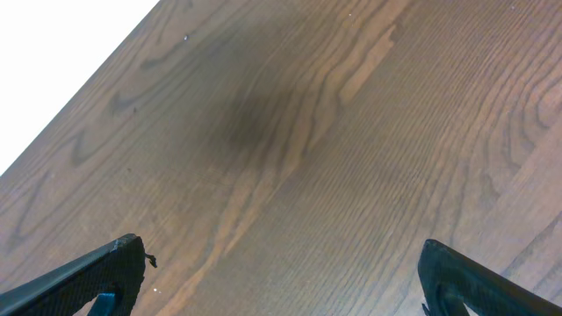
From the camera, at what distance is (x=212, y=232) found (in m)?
0.331

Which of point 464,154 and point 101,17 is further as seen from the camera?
point 101,17

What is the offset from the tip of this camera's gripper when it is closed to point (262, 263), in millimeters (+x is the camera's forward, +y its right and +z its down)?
(214, -16, 81)

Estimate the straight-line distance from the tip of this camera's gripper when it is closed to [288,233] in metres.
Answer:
0.223

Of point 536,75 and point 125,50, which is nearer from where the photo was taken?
point 536,75

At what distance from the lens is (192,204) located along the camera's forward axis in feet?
1.136

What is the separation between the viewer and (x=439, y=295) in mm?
83

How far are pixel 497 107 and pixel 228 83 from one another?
31.5 centimetres

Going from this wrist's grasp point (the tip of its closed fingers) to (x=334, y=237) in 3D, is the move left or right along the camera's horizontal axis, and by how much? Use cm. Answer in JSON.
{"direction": "right", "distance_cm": 5.9}

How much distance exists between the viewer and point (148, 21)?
44.7 centimetres

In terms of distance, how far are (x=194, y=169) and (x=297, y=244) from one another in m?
0.157

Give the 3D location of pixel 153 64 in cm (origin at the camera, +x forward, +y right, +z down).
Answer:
(42.1, -18.6, -13.7)

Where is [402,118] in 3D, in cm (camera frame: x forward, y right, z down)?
(32.0, 14.0, -4.3)

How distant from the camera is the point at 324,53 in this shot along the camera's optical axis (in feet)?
1.195

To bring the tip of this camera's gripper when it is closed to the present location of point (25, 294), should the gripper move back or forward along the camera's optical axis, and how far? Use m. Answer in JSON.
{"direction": "back", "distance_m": 0.033}

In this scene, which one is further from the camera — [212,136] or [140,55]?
[140,55]

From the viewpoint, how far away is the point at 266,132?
35.1 centimetres

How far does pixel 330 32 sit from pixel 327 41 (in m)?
0.015

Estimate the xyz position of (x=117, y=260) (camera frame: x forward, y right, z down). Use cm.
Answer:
(8.2, -4.6, 3.0)

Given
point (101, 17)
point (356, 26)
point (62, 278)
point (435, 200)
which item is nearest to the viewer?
point (62, 278)

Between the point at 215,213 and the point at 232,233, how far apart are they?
3.1 centimetres

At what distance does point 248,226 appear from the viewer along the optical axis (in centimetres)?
32.4

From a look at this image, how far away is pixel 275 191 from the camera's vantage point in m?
0.328

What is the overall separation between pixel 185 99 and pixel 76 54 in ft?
0.567

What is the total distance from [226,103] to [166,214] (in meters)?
0.160

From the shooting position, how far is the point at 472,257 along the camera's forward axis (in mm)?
269

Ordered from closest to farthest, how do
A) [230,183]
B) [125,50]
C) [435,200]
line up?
[435,200] → [230,183] → [125,50]
